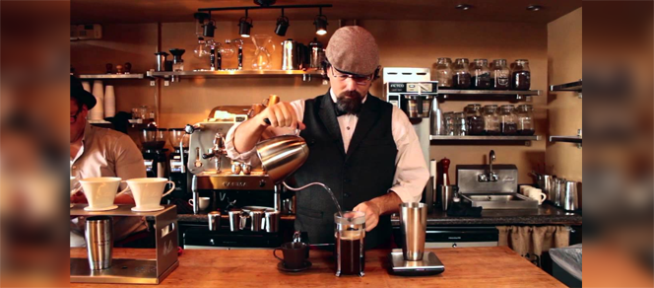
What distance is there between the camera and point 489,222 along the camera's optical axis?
10.9 ft

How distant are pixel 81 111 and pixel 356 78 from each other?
4.26 ft

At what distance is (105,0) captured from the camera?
3504 mm

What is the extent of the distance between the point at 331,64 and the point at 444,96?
7.91 ft

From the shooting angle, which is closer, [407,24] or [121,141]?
[121,141]

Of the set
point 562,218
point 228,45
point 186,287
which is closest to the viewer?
point 186,287

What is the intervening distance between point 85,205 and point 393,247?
1279 mm

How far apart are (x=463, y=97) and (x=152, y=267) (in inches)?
131

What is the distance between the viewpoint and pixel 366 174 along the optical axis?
2123mm

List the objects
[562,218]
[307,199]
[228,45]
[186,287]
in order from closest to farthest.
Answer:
[186,287] < [307,199] < [562,218] < [228,45]

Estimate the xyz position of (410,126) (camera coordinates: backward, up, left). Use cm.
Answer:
(-225, 9, -41)

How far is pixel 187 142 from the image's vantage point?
13.0ft

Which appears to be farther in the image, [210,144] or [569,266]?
[210,144]

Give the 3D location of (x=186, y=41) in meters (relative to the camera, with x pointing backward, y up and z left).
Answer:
(-4.25, 0.95, 1.31)

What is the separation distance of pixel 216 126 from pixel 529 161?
288cm

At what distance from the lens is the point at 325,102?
88.4 inches

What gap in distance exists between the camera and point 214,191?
3.69 meters

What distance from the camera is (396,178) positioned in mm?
2160

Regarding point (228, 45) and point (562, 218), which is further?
point (228, 45)

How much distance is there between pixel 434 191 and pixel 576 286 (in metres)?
1.56

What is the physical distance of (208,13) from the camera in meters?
3.83

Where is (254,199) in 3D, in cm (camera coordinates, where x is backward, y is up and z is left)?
(-365, -45, 58)

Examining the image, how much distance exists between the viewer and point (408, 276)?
148 centimetres
